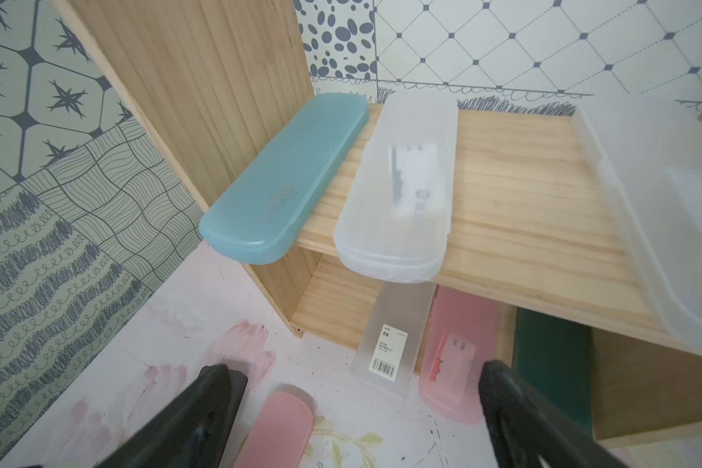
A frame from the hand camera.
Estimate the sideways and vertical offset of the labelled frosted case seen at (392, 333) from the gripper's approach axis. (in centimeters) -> right by 4.9 centimeters and down by 18.1 centimeters
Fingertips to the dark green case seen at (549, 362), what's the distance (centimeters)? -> 31.6 centimeters
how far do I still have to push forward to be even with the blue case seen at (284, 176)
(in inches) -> 6.1 inches
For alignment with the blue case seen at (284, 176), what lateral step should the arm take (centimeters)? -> left by 5.9 centimeters
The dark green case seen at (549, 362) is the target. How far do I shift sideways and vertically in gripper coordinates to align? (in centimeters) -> right by 22.0 centimeters and down by 17.6 centimeters
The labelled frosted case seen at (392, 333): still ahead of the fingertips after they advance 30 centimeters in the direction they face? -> no
